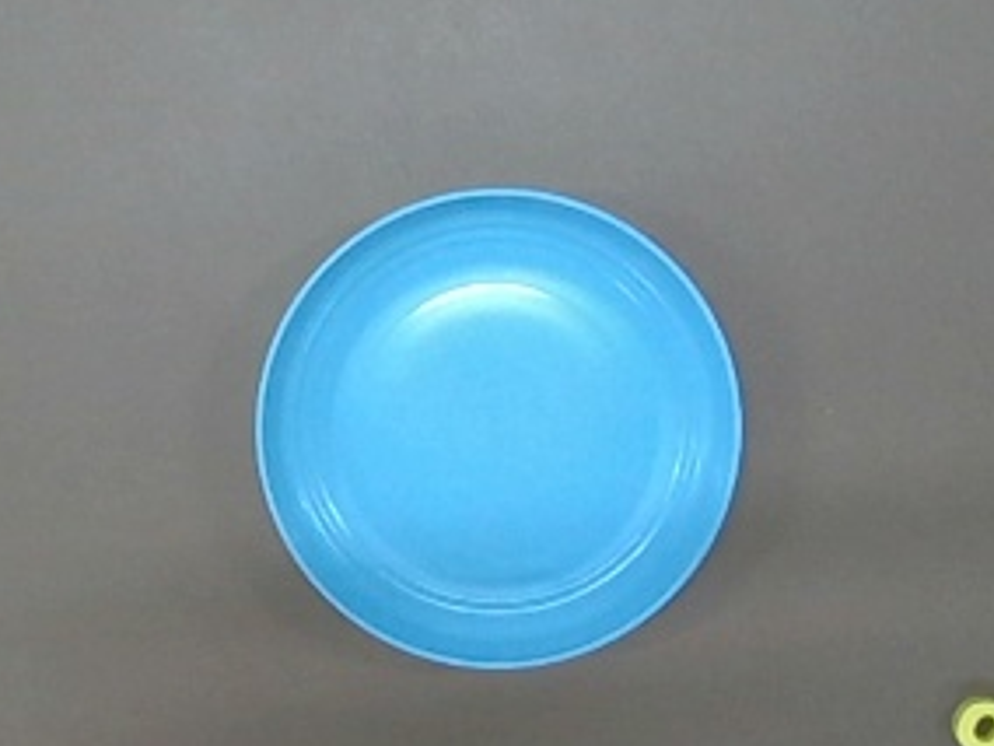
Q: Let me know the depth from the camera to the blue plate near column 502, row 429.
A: The blue plate near column 502, row 429 has a depth from the camera of 57.2 centimeters.
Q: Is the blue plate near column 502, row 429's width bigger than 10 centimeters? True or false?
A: True
